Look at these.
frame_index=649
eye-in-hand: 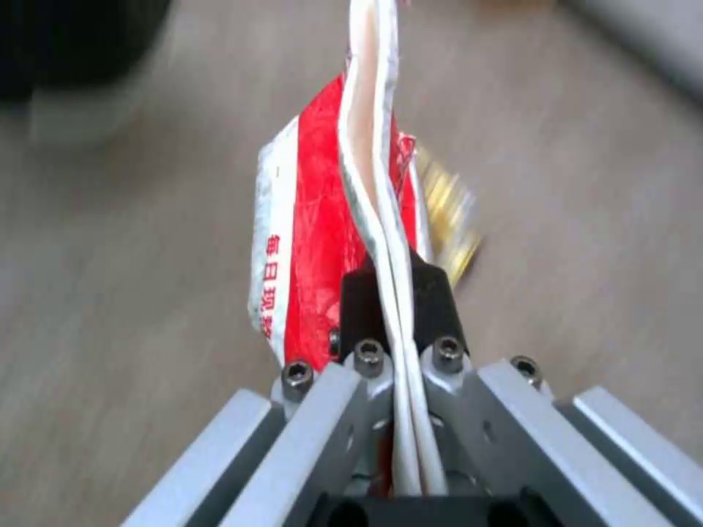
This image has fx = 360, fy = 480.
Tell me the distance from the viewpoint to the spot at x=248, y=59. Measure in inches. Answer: about 21.2 inches
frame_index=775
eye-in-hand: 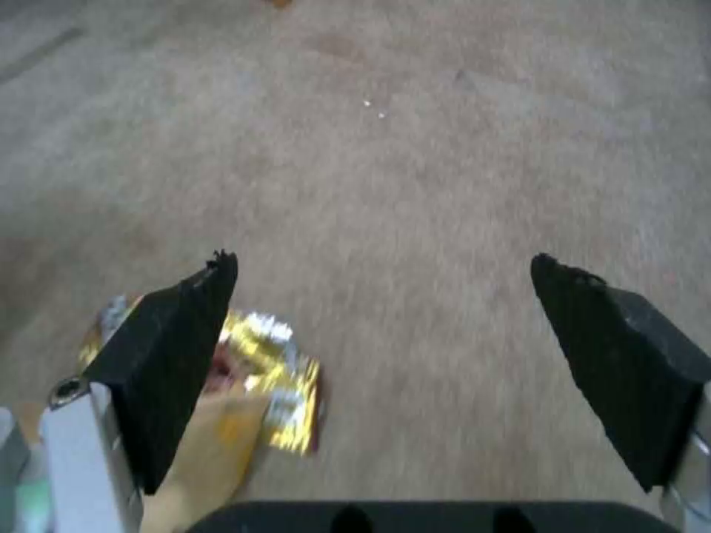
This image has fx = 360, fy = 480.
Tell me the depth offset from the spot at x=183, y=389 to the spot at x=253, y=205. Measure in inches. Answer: about 12.1 inches
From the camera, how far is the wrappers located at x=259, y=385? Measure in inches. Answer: about 10.6 inches
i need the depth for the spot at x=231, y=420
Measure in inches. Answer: about 9.5 inches
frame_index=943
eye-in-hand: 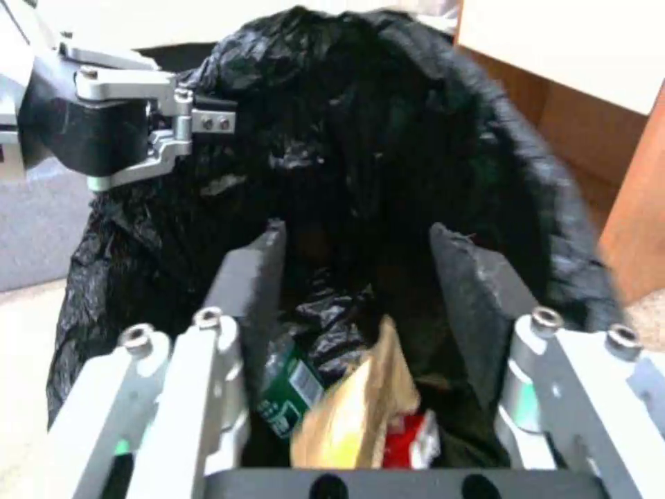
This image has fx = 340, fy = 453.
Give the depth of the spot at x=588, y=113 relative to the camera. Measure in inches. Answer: about 30.2 inches
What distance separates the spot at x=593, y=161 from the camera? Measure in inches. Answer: about 30.5 inches
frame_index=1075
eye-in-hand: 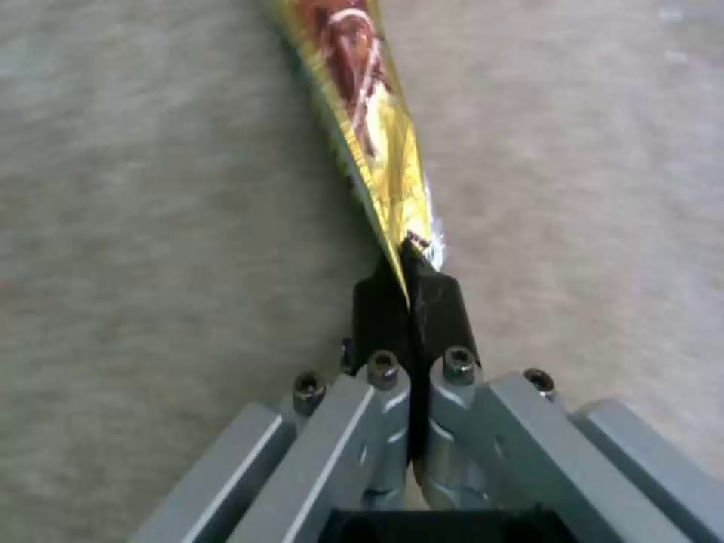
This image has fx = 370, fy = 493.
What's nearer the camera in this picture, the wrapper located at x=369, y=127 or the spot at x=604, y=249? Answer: the wrapper located at x=369, y=127
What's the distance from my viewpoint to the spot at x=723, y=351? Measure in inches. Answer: about 7.5 inches
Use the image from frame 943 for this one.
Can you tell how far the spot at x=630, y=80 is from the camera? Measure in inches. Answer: about 16.3 inches
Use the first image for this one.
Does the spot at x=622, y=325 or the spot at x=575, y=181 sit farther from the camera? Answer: the spot at x=575, y=181
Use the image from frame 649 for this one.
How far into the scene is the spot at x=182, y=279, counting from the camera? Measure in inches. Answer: about 13.4 inches
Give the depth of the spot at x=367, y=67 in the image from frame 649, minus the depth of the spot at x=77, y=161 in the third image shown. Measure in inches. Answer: -1.0 inches
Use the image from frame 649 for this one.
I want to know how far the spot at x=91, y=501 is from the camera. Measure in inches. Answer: about 9.6 inches
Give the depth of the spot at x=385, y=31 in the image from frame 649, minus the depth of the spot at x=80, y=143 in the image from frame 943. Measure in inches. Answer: -0.9 inches
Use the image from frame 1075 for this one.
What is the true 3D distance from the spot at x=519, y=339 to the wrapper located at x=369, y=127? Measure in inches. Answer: about 3.1 inches
